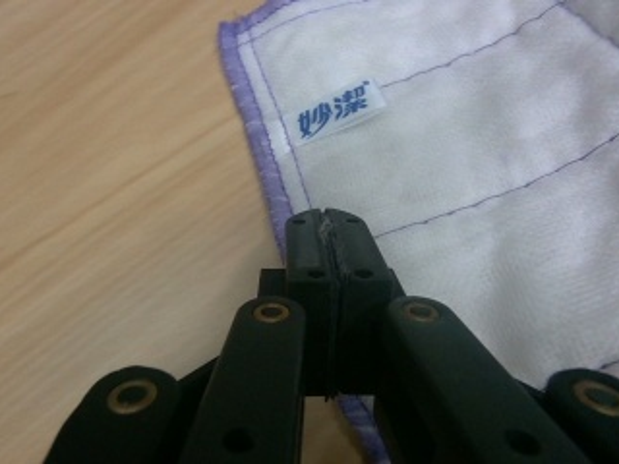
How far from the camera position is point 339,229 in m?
0.094

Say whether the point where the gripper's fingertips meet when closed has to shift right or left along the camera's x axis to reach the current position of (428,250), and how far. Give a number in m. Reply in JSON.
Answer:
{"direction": "right", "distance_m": 0.026}

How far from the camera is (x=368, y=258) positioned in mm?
83

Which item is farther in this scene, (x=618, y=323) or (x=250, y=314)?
(x=618, y=323)

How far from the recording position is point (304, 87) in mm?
135

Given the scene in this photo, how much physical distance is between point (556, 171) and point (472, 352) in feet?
0.250

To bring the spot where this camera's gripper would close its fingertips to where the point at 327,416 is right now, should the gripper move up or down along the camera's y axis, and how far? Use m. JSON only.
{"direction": "down", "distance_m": 0.035}

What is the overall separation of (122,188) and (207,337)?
0.056 metres

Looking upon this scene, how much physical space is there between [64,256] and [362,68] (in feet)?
0.360

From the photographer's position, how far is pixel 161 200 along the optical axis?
127 mm

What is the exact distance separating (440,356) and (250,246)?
0.068 m

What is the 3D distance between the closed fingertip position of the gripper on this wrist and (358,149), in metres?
0.036

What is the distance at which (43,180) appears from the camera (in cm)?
13.4

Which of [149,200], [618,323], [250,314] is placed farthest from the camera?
[149,200]

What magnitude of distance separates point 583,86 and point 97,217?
14.9 cm

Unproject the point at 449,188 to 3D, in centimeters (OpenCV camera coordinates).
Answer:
(3.8, -1.2, 11.8)

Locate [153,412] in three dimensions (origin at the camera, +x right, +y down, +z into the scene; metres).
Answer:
(-0.020, 0.024, 0.054)

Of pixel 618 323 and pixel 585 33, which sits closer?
pixel 618 323

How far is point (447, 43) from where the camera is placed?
135 mm

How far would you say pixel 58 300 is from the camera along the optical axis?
4.68 inches

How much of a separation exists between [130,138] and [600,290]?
0.462 feet

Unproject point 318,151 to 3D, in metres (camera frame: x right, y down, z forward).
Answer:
(0.002, -0.024, 0.127)

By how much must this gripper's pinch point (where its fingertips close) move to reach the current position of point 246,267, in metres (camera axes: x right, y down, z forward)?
(-0.020, 0.002, 0.002)

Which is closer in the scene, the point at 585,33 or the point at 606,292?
the point at 606,292

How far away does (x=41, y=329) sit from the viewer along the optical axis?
4.58 inches

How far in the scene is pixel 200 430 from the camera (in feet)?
0.158

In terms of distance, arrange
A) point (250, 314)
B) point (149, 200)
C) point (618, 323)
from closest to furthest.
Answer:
point (250, 314) < point (618, 323) < point (149, 200)
